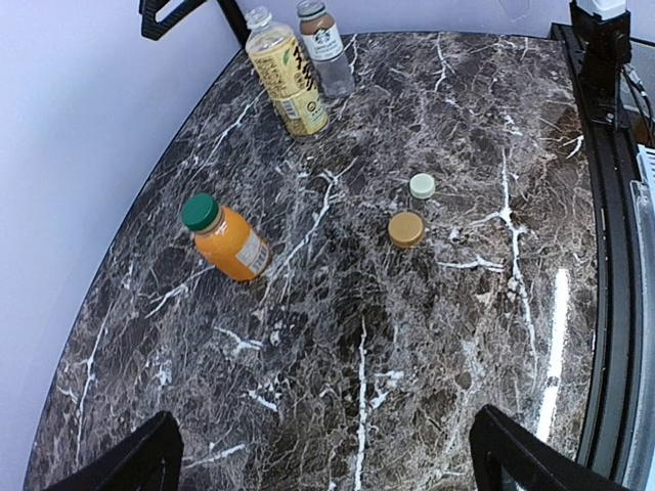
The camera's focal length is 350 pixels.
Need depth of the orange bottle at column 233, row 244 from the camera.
Measured from the camera, the orange bottle at column 233, row 244 is 35.9cm away.
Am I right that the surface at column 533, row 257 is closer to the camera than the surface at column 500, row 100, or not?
yes
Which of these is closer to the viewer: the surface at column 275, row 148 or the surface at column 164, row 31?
Comparing the surface at column 275, row 148 and the surface at column 164, row 31, the smaller distance from the camera belongs to the surface at column 164, row 31.
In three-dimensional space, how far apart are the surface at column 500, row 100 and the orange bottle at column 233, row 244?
The actual distance between the surface at column 500, row 100 and the orange bottle at column 233, row 244 is close to 42.0cm.
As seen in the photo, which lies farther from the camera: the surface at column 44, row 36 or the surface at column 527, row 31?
In this photo, of the surface at column 44, row 36 and the surface at column 527, row 31, the more distant one is the surface at column 527, row 31.
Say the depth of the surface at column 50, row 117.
The range from the camera to the surface at column 50, row 117 is 42.3cm.
